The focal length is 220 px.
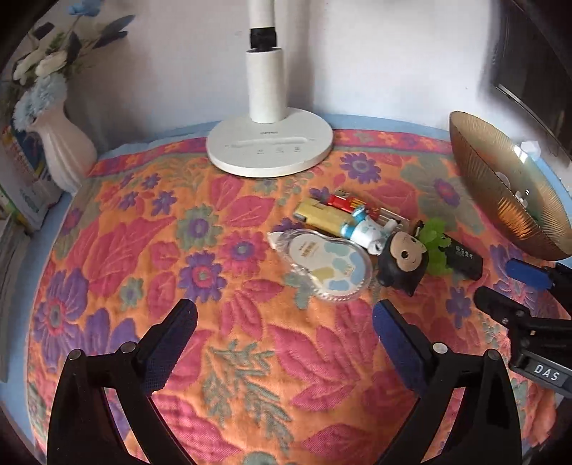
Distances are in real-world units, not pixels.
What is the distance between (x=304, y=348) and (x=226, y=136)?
0.246m

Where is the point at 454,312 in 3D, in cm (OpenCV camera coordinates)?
(14.0, 6.0, 13.2)

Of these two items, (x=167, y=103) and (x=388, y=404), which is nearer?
(x=388, y=404)

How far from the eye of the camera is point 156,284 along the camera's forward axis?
154mm

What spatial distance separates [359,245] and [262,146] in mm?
155

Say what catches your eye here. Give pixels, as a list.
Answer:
- clear plastic tape roller (324,267)

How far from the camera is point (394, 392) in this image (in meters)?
0.106

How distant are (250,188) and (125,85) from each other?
0.324 m

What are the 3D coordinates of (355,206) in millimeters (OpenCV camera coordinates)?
(63, -28, 182)

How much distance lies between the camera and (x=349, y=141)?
0.259 meters

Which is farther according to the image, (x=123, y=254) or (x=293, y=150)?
(x=293, y=150)

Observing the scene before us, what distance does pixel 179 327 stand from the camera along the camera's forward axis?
85mm

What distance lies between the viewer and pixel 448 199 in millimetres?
203

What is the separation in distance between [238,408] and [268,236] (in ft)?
0.412

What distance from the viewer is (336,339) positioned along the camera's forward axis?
0.429 feet

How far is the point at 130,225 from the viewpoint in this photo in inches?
7.29

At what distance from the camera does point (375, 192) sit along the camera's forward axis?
0.207 metres

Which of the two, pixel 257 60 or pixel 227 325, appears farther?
pixel 257 60
